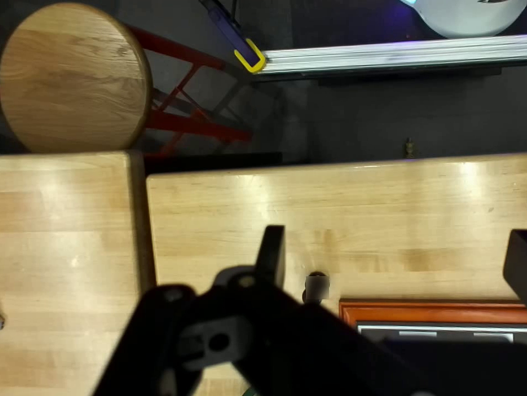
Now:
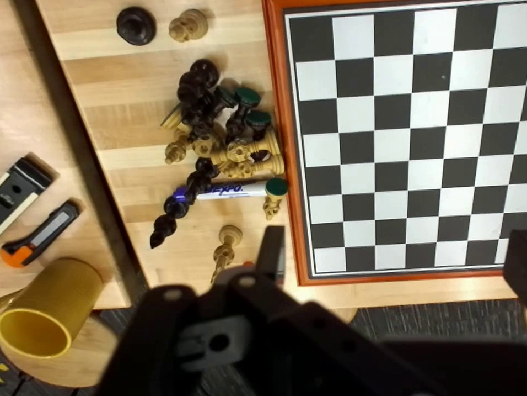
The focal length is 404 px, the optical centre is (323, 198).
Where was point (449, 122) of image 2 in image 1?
out of view
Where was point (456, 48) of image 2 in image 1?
hidden
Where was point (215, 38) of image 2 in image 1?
hidden
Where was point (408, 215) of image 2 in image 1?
out of view
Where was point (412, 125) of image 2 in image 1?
out of view
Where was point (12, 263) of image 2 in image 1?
out of view
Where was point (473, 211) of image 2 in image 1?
out of view
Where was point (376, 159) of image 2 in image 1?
out of view
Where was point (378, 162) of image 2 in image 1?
out of view
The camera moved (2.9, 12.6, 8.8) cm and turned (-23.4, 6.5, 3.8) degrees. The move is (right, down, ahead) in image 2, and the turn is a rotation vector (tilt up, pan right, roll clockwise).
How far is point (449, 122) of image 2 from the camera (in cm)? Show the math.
Match in image 1: out of view, so can't triangulate
Estimated depth: about 44.6 cm
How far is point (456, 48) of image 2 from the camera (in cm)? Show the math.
Match in image 1: hidden, so can't triangulate
Estimated depth: about 40.7 cm
